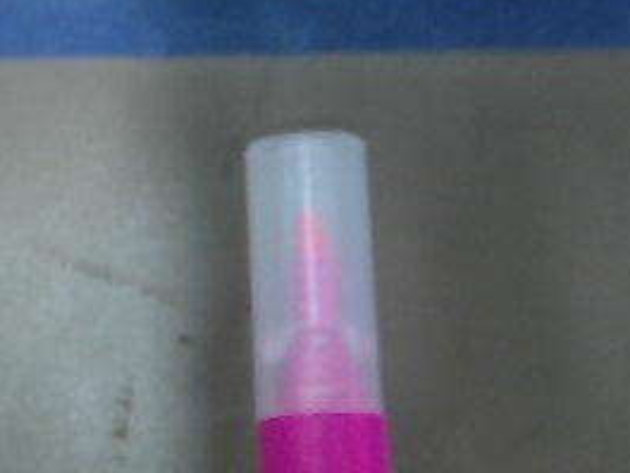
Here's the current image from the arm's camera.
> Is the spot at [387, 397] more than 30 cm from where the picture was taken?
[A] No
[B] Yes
A
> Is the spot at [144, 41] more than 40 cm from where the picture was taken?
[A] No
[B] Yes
A
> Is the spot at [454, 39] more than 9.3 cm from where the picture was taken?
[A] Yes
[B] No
A
